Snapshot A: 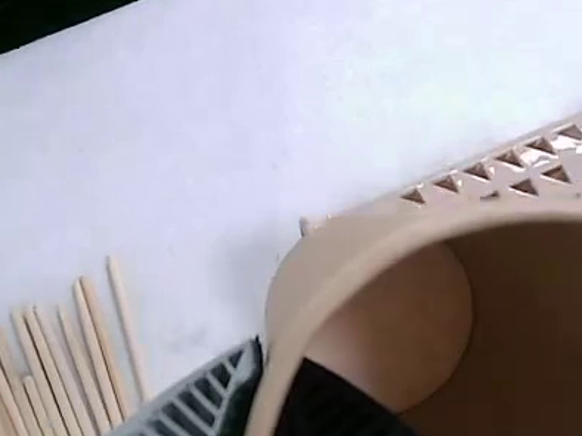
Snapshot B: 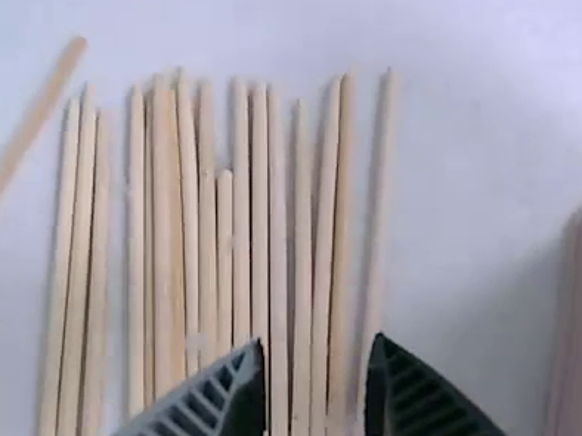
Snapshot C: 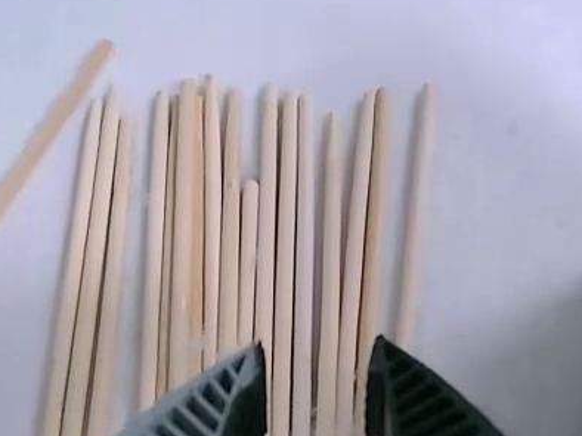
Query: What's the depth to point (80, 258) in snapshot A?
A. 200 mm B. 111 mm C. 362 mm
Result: C
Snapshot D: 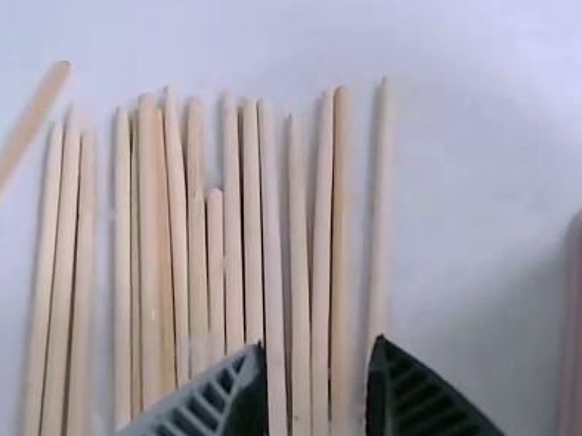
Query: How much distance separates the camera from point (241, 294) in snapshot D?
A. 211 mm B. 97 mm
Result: A
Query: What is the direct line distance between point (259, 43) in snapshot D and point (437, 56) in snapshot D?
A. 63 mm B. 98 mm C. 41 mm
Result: A
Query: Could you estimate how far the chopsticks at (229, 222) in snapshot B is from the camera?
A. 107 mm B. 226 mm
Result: B
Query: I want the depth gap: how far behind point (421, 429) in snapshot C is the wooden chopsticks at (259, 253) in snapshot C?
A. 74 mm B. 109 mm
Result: B
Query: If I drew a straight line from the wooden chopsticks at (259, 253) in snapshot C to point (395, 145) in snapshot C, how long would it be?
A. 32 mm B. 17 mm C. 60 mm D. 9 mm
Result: C
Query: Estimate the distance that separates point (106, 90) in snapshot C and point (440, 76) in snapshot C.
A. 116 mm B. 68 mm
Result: A
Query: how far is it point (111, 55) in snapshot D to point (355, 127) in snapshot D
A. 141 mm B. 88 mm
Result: B
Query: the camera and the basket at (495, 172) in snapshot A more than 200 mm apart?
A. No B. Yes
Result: B
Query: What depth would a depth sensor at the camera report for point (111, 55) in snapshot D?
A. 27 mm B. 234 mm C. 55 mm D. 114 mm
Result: B
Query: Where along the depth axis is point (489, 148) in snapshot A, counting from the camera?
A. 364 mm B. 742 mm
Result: A
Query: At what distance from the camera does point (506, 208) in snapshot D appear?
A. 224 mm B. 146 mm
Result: A
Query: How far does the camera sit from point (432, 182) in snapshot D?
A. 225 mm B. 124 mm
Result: A
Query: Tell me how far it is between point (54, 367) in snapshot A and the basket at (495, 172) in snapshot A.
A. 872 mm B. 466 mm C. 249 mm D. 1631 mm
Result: C
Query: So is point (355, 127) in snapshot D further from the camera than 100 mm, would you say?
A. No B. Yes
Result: B
